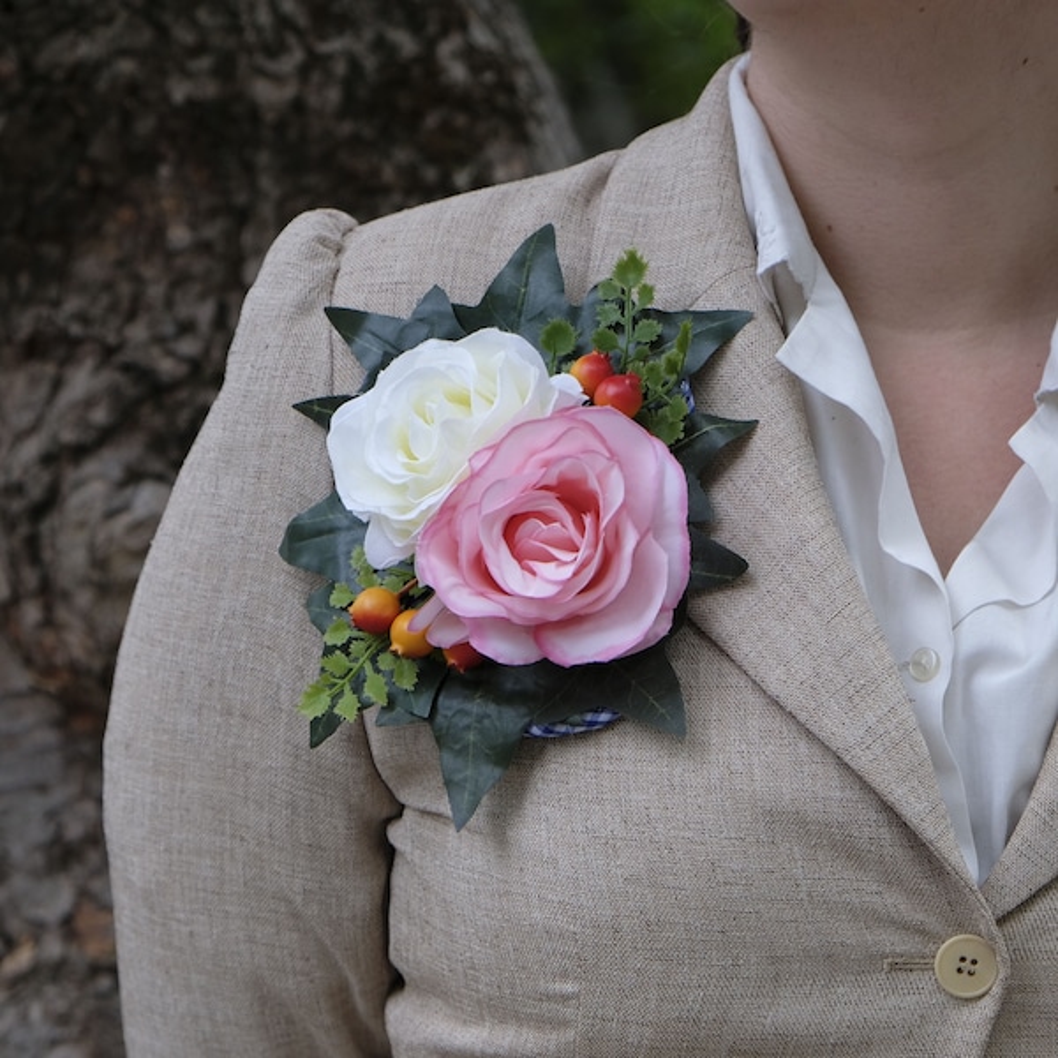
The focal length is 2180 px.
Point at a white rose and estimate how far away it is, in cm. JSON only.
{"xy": [432, 429], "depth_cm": 70.5}
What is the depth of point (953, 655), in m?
0.74
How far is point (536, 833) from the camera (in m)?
0.73
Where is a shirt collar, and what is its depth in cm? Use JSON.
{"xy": [773, 207], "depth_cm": 78.3}
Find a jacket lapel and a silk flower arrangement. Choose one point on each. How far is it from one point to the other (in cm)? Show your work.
Jacket lapel: pixel (767, 475), depth ≈ 73.0 cm
Silk flower arrangement: pixel (514, 512), depth ≈ 69.2 cm
Gap across the image ≈ 8.6 cm
Depth gap = 73.0 - 69.2 = 3.8 cm
Straight-line distance = sqrt(gap across the image^2 + depth gap^2) = sqrt(8.6^2 + 3.8^2) = 9.4 cm
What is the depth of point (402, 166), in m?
1.03
